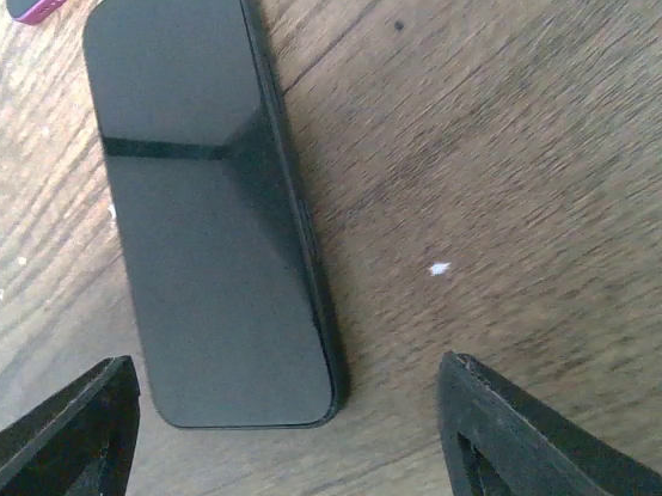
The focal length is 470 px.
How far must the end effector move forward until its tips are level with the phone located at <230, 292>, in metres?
0.041 metres
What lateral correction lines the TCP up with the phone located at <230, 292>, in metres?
Left: 0.016 metres
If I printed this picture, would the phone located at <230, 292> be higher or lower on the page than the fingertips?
Higher
